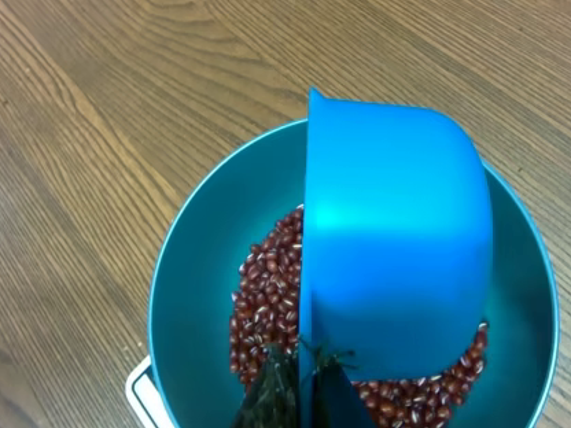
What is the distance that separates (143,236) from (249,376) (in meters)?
0.147

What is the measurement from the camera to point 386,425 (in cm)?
20.7

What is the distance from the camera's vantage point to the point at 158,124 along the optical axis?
35.8 centimetres

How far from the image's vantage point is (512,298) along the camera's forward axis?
0.193m

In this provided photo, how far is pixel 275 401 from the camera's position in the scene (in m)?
0.070

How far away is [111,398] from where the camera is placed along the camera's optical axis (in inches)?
11.81

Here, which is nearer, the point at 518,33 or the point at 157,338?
the point at 157,338

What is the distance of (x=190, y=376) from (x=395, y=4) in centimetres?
30.0

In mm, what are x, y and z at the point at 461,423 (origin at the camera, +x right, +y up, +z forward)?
(80, -95, 195)

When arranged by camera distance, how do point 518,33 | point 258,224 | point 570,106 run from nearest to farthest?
point 258,224, point 570,106, point 518,33

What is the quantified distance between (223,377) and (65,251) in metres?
0.186

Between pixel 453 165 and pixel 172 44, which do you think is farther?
pixel 172 44

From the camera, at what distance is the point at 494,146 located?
287 mm

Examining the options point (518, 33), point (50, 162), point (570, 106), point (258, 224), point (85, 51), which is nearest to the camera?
point (258, 224)

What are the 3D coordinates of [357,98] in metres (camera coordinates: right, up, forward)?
(0.053, 0.085, 0.323)

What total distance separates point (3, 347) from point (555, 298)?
1.166ft

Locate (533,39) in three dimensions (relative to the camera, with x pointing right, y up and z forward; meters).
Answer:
(0.176, 0.124, 0.303)

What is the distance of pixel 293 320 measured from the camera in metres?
0.231

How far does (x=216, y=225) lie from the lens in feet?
0.762

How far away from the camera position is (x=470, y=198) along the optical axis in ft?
0.350

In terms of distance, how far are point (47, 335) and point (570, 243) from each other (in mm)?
355

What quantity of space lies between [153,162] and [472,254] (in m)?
0.290

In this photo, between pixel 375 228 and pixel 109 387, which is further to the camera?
pixel 109 387
